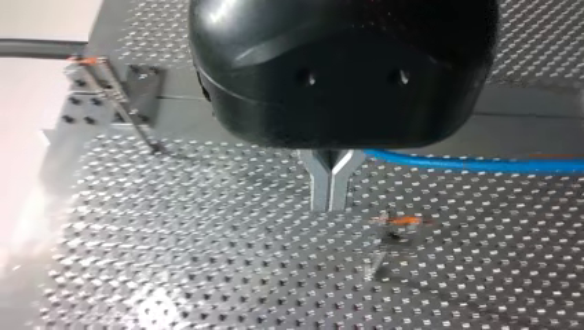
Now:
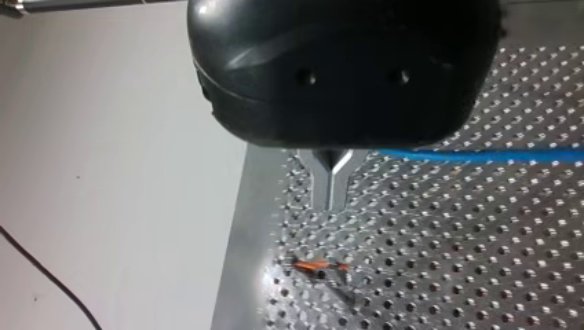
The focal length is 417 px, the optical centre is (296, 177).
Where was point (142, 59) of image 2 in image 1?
out of view
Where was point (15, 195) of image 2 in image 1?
out of view
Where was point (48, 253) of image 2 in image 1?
out of view
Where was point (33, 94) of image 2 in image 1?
out of view
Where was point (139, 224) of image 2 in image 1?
out of view
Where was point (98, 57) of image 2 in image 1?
out of view
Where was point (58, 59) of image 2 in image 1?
out of view
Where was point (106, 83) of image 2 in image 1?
out of view
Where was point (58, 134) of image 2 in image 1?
out of view
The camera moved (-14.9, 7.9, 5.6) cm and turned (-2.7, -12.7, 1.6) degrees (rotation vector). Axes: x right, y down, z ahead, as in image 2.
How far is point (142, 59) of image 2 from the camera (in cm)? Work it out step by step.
Match in image 1: out of view, so can't triangulate
Depth by eye ≈ 156.0 cm
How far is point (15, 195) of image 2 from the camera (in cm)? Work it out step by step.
Match in image 1: out of view, so can't triangulate
Depth by eye ≈ 144.5 cm
